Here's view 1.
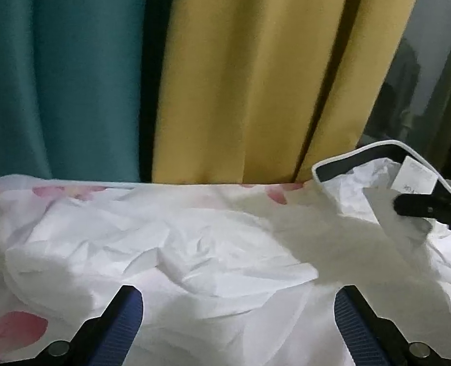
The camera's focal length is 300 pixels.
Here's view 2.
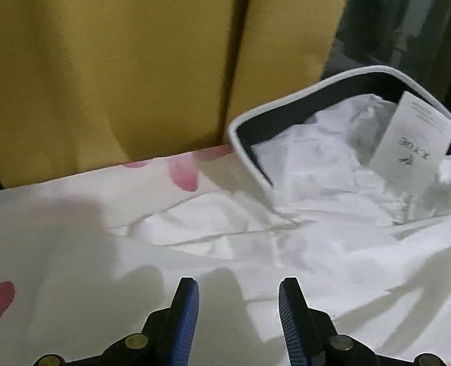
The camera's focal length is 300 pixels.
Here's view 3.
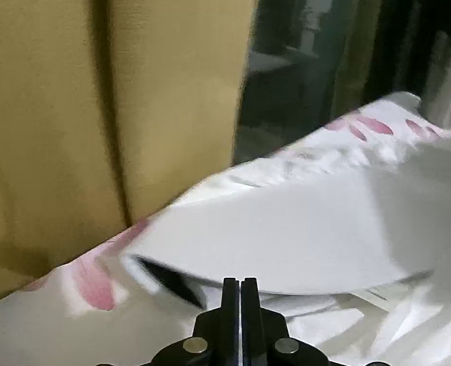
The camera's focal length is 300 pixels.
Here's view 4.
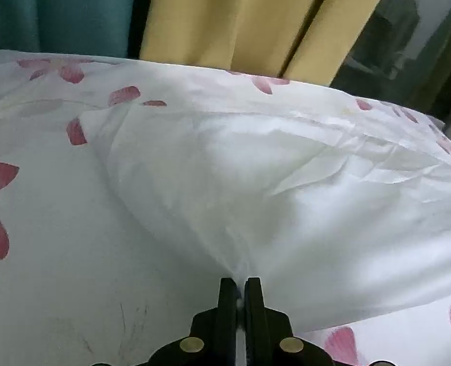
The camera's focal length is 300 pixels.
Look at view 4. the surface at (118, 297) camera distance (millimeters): 142
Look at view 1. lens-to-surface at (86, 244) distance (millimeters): 273
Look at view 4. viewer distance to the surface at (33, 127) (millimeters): 212
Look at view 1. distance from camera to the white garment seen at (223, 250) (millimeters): 301
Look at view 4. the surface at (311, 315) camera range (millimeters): 146
